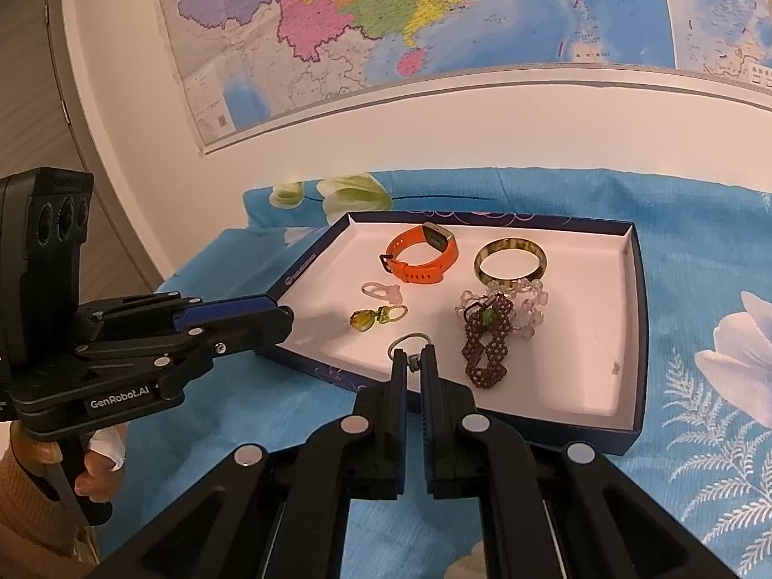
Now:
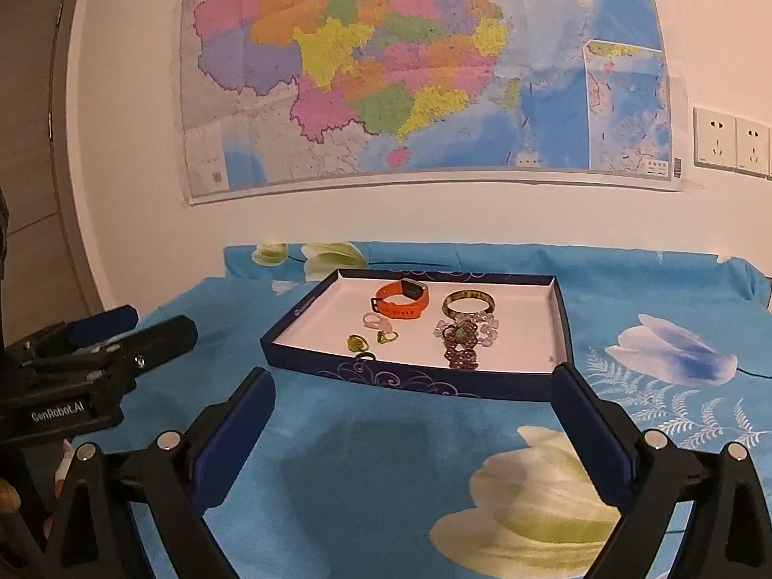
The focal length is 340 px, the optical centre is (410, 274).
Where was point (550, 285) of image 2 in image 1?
[626, 236]
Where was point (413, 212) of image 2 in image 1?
[441, 130]
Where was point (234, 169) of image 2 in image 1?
[236, 108]
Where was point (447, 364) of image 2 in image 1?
[464, 368]
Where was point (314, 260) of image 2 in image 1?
[331, 198]
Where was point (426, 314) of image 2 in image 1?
[451, 276]
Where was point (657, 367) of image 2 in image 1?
[757, 397]
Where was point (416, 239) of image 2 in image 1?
[449, 164]
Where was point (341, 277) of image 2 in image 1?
[353, 223]
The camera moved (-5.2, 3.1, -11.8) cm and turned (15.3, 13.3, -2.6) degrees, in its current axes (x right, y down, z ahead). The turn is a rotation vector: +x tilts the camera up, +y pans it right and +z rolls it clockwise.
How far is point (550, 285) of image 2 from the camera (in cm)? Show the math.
Same point in image 1: (626, 236)
Lens distortion: too large to triangulate
Depth by eye ≈ 39.7 cm
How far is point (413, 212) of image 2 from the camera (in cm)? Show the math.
Same point in image 1: (441, 130)
Lens distortion: too large to triangulate
Depth by eye ≈ 50.8 cm
